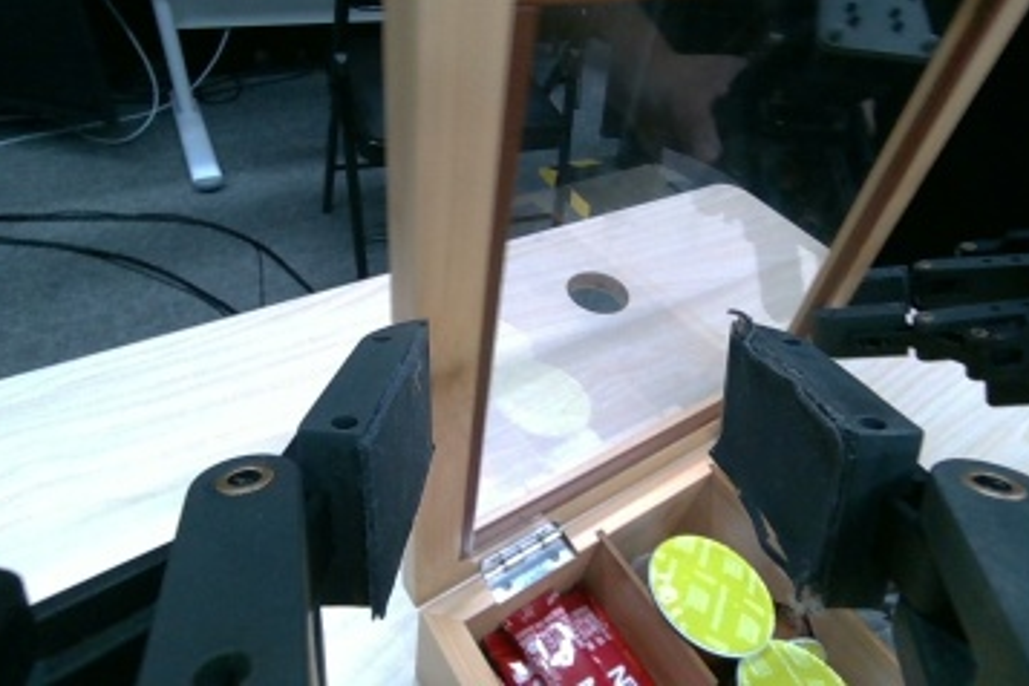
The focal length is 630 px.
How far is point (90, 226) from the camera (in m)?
1.392
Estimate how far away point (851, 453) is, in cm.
7.2
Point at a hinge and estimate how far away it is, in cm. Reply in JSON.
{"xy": [520, 557], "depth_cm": 25.0}
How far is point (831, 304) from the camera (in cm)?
28.9
